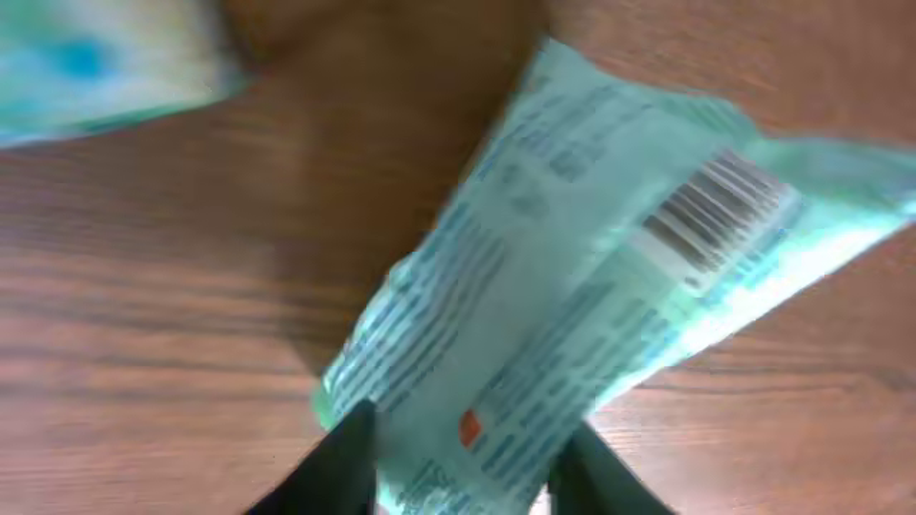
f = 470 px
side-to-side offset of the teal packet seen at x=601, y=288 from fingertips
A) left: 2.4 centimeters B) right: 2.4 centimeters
B) right: 2.4 centimeters
